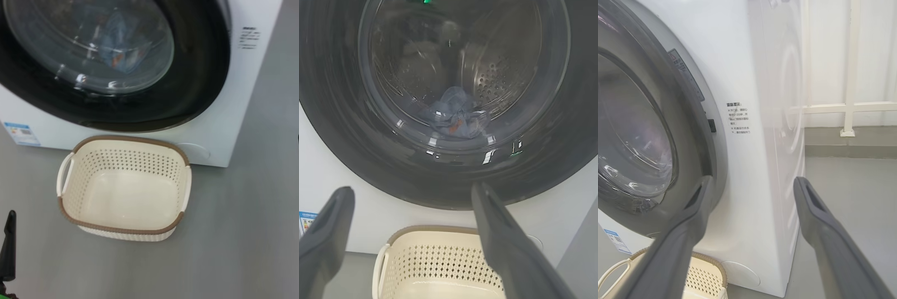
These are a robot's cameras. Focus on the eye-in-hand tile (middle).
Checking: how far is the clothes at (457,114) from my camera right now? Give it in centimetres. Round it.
Maybe 51 cm.
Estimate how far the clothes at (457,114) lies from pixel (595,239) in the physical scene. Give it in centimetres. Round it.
~62 cm
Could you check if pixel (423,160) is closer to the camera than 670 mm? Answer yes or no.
Yes.
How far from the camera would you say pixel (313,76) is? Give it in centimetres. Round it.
40 cm.
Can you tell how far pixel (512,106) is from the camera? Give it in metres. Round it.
The camera is 0.47 m from pixel (512,106).
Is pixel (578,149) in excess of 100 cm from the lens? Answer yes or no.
No.
